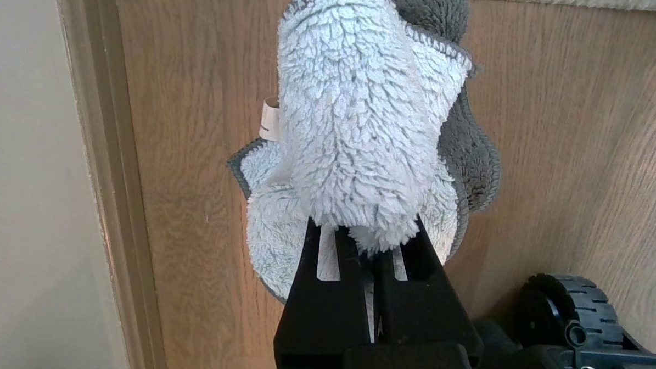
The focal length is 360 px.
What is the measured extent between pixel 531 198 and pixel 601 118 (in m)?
0.128

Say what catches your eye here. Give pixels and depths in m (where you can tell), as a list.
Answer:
- pale grey-blue cloth (354, 124)
- floor (579, 124): 0.453 m

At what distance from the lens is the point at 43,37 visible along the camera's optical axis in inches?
12.59

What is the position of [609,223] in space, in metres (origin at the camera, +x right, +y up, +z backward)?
(0.399, -0.055, -0.505)

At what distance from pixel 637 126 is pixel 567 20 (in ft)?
0.557

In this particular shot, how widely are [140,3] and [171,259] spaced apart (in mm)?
339

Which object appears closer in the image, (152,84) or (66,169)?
(66,169)

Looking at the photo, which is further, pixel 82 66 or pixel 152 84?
pixel 152 84

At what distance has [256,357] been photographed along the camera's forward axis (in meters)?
0.605

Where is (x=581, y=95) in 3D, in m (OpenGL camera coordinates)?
(0.311, 0.109, -0.439)

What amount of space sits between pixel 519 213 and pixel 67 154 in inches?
21.87

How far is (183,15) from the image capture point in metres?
0.404

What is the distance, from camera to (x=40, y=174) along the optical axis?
33.0 cm

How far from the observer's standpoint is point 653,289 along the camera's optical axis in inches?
21.43

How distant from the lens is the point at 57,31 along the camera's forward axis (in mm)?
335

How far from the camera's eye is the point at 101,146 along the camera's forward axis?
15.64 inches

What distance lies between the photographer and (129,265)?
0.472m

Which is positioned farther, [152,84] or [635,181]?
[635,181]
